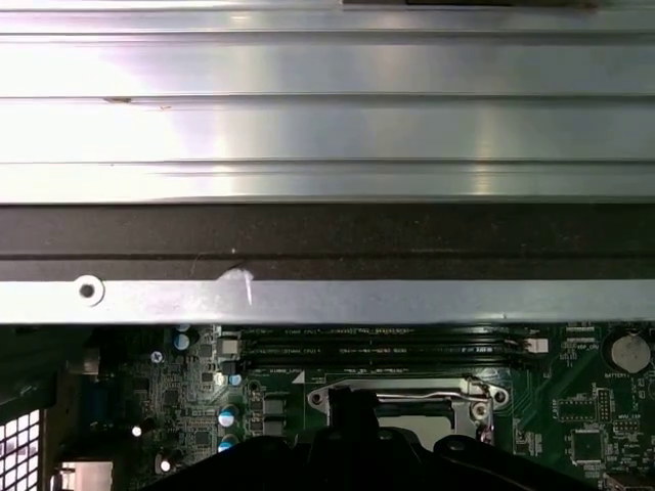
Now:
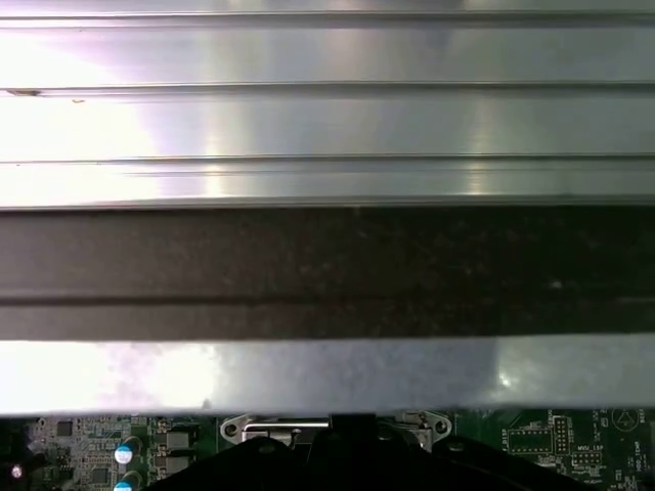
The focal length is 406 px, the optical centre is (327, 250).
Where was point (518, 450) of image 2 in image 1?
[566, 418]
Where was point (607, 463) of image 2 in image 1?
[643, 430]
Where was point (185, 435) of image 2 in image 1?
[279, 402]
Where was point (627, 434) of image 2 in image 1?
out of view
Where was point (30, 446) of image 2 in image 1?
[141, 411]
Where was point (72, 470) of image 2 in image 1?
[177, 432]
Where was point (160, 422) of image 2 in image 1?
[254, 392]
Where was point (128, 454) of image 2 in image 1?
[230, 418]
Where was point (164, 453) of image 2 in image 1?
[258, 419]
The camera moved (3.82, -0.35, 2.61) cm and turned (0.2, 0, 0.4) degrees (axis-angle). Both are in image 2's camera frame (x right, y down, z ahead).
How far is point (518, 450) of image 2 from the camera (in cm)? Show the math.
Same point in image 1: (566, 418)
Lens distortion: small
Without the rotation = (566, 418) rotated by (-0.2, 0, -0.4) degrees = (568, 418)
Shift in x = 568 - 518 = 50 px
Pixels from centre = 568 - 327 = 241 px
Depth = (focal length * move right - pixels from centre * move ahead) / shift = (406 * 3.82 - 241 * 2.61) / 50 = (1550.92 - 629.01) / 50 = 921.91 / 50 = 18.4 cm
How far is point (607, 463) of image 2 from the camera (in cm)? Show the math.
Same point in image 1: (643, 430)
Lens distortion: small
Without the rotation = (643, 430) rotated by (-0.2, 0, -0.4) degrees = (645, 429)
Shift in x = 645 - 607 = 38 px
Pixels from centre = 645 - 327 = 318 px
Depth = (focal length * move right - pixels from centre * move ahead) / shift = (406 * 3.82 - 318 * 2.61) / 38 = (1550.92 - 829.98) / 38 = 720.94 / 38 = 19.0 cm
